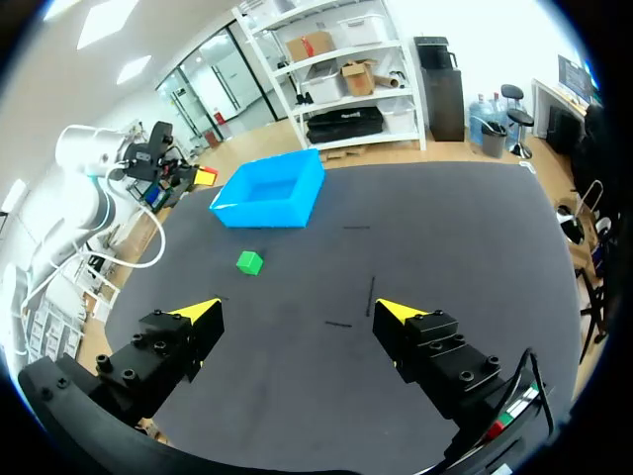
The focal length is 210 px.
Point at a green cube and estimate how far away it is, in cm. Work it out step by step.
Position in the image: (248, 261)
Edges: (240, 257), (261, 268)
Size in the image = sqrt((261 - 240)^2 + (268 - 257)^2) = 24 px
True size: about 4.2 cm
Depth = focal length * true size / size in the image = 210 * 4.2 / 24 = 36.8 cm
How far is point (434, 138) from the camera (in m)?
1.520
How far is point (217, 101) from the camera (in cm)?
337.4
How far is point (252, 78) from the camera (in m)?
2.842
